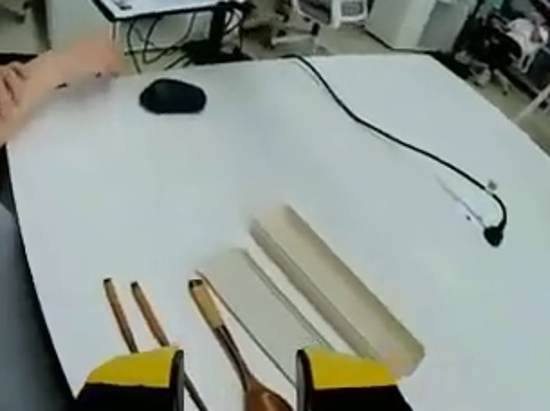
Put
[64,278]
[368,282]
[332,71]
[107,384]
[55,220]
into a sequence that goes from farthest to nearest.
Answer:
1. [332,71]
2. [368,282]
3. [55,220]
4. [64,278]
5. [107,384]

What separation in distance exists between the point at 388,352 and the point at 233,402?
0.158m

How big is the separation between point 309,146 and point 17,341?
46.5 centimetres

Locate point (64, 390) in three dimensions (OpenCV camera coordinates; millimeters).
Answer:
(-185, 173, 278)

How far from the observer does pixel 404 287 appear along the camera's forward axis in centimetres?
43.7

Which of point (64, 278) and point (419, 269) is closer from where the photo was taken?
point (64, 278)

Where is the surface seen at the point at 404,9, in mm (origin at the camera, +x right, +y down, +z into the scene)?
(1298, -1842, 3179)

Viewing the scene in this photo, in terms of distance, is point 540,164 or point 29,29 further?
point 29,29

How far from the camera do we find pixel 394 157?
0.620 meters

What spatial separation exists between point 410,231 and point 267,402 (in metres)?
0.313

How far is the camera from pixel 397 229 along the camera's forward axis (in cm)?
50.3

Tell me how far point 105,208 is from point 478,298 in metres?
0.486

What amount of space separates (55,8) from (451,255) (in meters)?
2.059

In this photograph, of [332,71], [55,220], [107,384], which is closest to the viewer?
[107,384]

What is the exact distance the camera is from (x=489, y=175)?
68.8cm

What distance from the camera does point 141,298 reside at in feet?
1.102

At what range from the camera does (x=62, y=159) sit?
0.420 meters

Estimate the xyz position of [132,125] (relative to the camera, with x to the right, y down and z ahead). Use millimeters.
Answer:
(-197, -111, 497)

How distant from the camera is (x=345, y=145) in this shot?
604 mm

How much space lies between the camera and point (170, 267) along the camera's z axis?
1.215 feet

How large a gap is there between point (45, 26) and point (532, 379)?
9.567 ft

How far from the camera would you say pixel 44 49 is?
73.38 inches

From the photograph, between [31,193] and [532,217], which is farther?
[532,217]
